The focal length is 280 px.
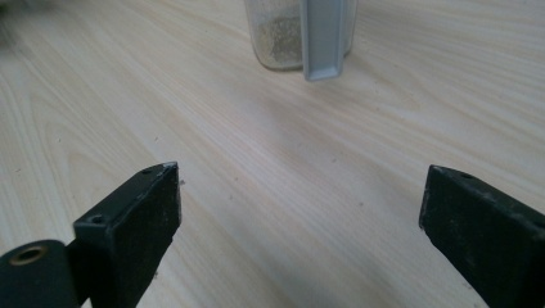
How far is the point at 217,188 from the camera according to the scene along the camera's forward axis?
15.3 cm

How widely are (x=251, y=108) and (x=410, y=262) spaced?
12.4 centimetres

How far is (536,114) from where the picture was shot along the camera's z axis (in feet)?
0.51

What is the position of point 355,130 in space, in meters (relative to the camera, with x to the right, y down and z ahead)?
(0.049, -0.014, 0.164)

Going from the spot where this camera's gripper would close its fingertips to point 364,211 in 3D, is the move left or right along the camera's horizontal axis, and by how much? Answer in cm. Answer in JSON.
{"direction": "right", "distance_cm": 3.6}

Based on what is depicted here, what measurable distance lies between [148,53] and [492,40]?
0.26 meters

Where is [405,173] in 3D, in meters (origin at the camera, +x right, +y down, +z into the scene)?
(0.069, 0.010, 0.145)

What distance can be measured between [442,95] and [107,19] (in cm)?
30.3

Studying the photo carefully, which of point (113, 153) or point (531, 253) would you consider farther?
point (113, 153)

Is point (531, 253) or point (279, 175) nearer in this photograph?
point (531, 253)

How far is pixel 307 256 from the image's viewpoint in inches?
5.03

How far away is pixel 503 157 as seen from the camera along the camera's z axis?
0.14 m

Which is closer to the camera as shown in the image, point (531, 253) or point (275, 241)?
point (531, 253)

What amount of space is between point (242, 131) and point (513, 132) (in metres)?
0.15

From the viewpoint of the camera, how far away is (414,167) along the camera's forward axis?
0.481 ft

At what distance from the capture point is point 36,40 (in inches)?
10.49

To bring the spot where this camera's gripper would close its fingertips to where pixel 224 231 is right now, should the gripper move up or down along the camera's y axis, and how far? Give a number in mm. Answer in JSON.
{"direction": "down", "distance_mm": 32}

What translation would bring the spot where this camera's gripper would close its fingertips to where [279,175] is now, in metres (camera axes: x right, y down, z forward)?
(-0.005, 0.005, 0.041)

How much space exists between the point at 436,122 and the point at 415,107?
0.60 inches

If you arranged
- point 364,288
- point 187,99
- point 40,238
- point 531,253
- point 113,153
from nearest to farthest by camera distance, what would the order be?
1. point 531,253
2. point 364,288
3. point 40,238
4. point 113,153
5. point 187,99

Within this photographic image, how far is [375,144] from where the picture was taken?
0.16 meters

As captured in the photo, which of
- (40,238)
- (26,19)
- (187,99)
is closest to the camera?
(40,238)

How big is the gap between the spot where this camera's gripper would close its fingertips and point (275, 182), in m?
0.04

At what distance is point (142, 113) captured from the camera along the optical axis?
0.19 meters

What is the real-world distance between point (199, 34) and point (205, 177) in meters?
0.15

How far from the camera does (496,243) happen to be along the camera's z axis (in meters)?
0.07

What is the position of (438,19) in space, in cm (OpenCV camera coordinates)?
(13.0, -10.4, 21.5)
